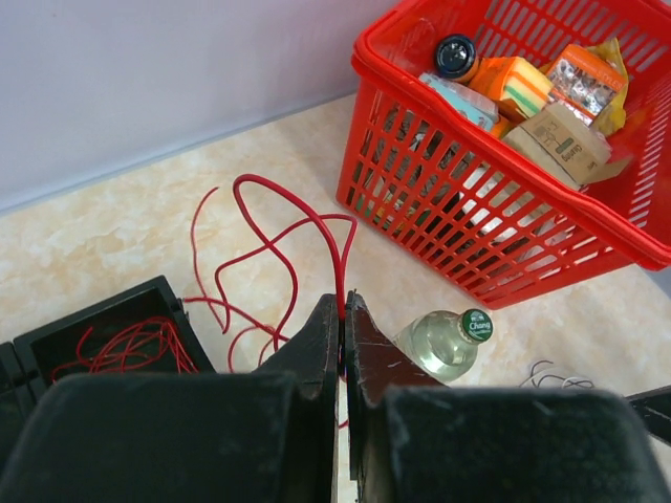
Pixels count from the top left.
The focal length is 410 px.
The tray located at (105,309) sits 34 centimeters from the camera.
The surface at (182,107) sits 49 centimeters from the camera.
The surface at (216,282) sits 46 centimeters from the camera.
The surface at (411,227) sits 49 centimeters from the camera.
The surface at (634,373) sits 55 centimeters from the camera.
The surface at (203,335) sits 43 centimeters from the camera.
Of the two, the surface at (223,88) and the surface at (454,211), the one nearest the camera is the surface at (454,211).
